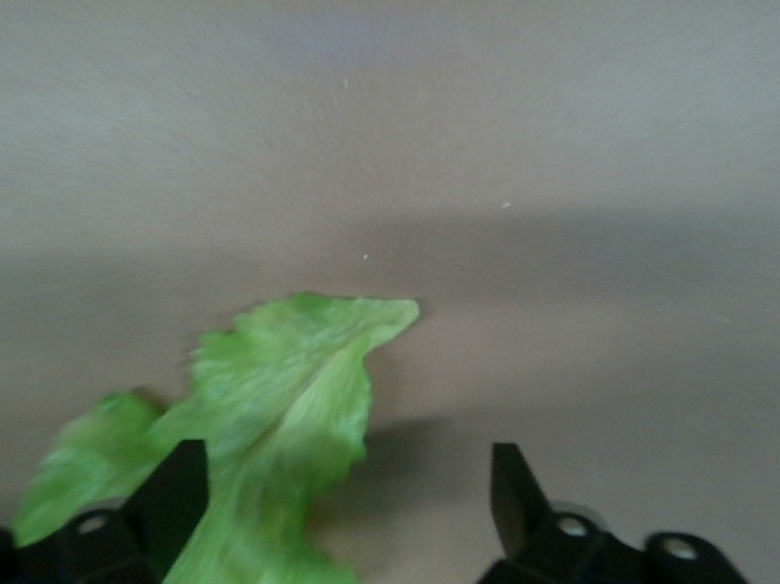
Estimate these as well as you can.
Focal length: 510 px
To be in line with the lettuce leaf, the fingertips should slide 1 inch left.
In image space, the end effector points at the lettuce leaf after moving up.
